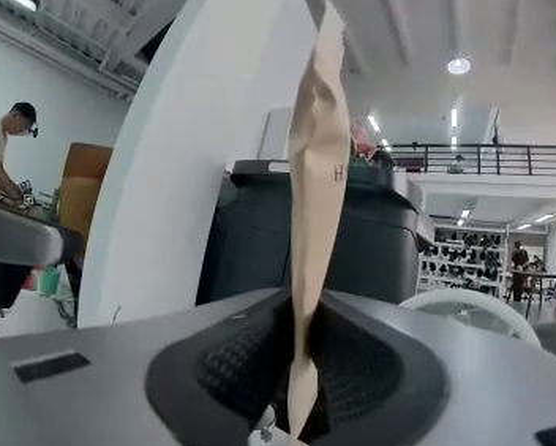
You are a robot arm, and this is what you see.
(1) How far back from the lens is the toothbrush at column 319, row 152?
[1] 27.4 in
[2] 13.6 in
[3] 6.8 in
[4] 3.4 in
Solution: 4
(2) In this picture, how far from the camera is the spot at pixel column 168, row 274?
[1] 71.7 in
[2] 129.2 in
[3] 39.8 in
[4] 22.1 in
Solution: 4
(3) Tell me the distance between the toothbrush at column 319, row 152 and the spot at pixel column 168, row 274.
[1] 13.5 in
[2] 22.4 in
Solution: 2
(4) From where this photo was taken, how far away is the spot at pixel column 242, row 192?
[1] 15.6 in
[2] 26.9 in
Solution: 2
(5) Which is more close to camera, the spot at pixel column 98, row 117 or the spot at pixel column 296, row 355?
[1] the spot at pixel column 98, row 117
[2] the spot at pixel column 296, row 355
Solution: 2
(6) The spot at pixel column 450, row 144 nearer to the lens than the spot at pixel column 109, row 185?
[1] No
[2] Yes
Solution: 1
